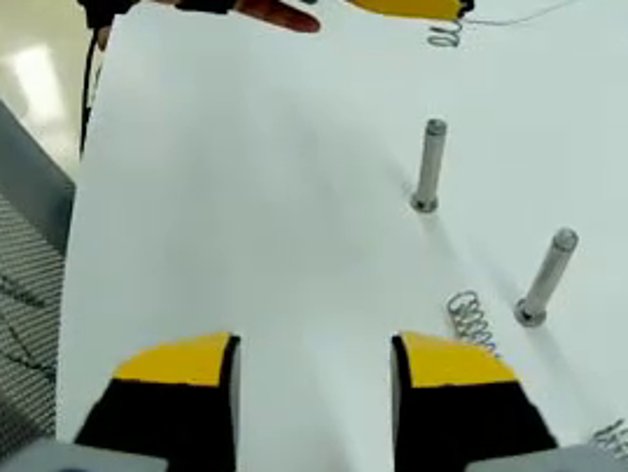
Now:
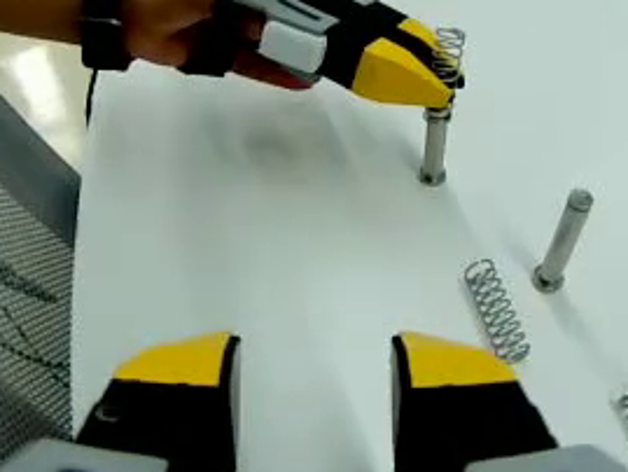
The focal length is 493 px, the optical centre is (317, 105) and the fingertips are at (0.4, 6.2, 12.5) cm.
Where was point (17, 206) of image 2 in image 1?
[11, 212]
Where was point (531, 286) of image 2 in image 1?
[513, 319]
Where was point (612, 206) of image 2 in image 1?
[597, 244]
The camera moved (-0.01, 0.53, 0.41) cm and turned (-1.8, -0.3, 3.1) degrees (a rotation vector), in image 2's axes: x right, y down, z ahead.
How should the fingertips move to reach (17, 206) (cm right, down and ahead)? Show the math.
In image 1: (11, 212)
Lens distortion: too large to triangulate
Estimated depth ≈ 26.4 cm
Right of the camera ≈ -18.8 cm
Down from the camera ≈ 6.4 cm
From the fingertips = (right, down, depth) − fingertips = (-18.8, 6.4, 26.4) − (0.4, 6.2, 12.5) = (-19.2, 0.2, 13.9) cm
If I closed now, would that point be between the fingertips? no
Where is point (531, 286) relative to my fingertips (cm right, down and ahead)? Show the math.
In image 1: (513, 319)
Lens distortion: too large to triangulate
Estimated depth ≈ 21.3 cm
Right of the camera ≈ 10.4 cm
Down from the camera ≈ 8.8 cm
From the fingertips = (right, down, depth) − fingertips = (10.4, 8.8, 21.3) − (0.4, 6.2, 12.5) = (10.0, 2.6, 8.8) cm
If I closed now, would that point be between the fingertips? no
